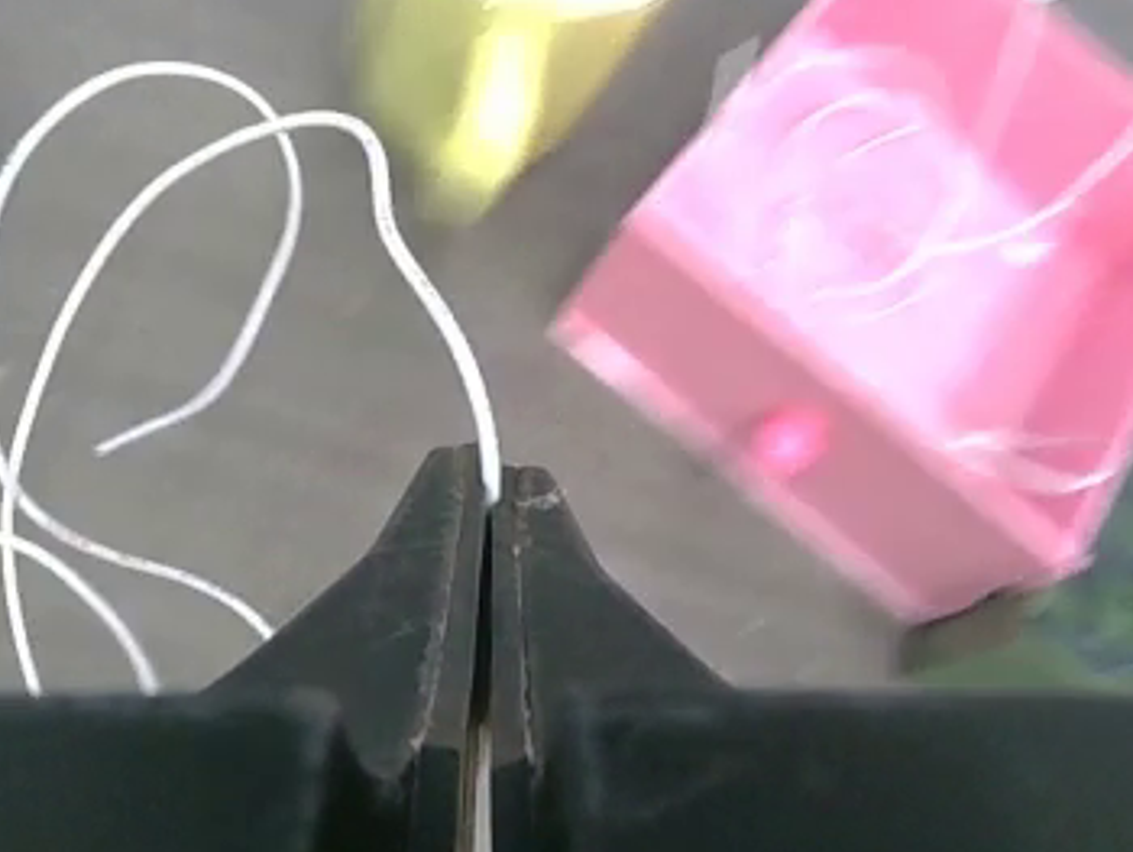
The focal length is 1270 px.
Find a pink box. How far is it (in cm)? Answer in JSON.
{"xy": [911, 289], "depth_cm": 43.6}
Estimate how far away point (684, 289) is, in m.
0.343
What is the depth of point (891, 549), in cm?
37.5
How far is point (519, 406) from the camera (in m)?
0.384
